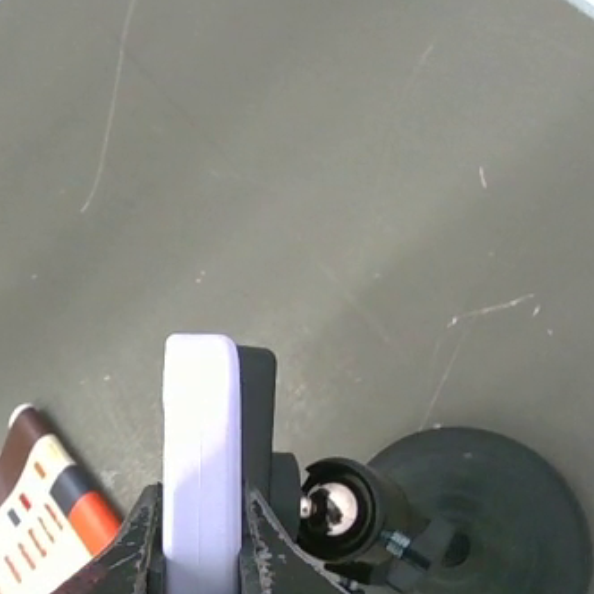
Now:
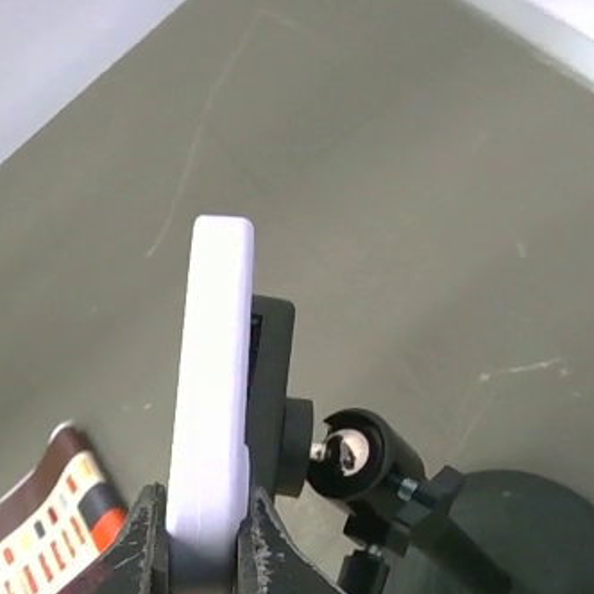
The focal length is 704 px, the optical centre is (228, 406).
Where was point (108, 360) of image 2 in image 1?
[57, 331]
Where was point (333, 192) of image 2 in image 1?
[275, 124]
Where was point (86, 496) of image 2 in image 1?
[57, 481]
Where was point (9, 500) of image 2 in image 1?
out of view
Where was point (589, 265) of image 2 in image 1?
[555, 191]
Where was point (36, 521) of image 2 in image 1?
[9, 509]
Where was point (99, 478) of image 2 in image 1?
[68, 461]
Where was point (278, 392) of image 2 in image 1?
[262, 450]
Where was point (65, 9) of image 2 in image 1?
out of view
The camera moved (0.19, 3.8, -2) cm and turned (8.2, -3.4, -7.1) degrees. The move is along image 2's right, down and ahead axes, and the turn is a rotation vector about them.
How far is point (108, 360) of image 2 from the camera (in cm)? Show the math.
Match in image 1: (57, 331)
Lens distortion: small
With the camera's turn undone = (57, 331) rotated by (-8.2, 3.4, 7.1) degrees = (106, 415)
Parallax in y = 415 - 360 = 55 px
Pixels from centre = 415 - 406 = 9 px
Depth = (focal length * move down - pixels from centre * move ahead) / parallax = (704 * 3.8 - 9 * (-2)) / 55 = (2675.2 - (-18)) / 55 = 2693.2 / 55 = 49.0 cm
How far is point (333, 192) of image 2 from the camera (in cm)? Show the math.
Match in image 1: (275, 124)
Lens distortion: small
With the camera's turn undone = (275, 124) rotated by (-8.2, 3.4, 7.1) degrees = (341, 244)
Parallax in y = 244 - 192 = 52 px
Pixels from centre = 244 - 406 = -162 px
Depth = (focal length * move down - pixels from centre * move ahead) / parallax = (704 * 3.8 - (-162) * (-2)) / 52 = (2675.2 - 324) / 52 = 2351.2 / 52 = 45.2 cm
